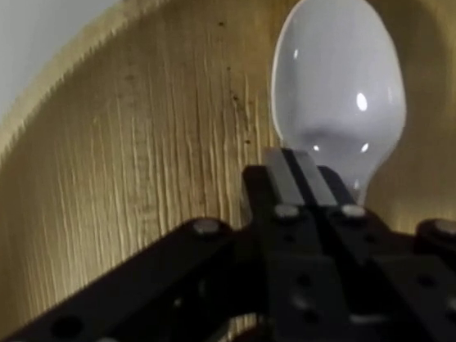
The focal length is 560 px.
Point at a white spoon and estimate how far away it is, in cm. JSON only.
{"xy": [340, 72], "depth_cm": 16.9}
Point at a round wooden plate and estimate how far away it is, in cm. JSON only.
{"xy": [119, 153], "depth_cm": 18.2}
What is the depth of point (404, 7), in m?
0.167
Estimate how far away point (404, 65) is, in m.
0.174
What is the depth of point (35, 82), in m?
0.166
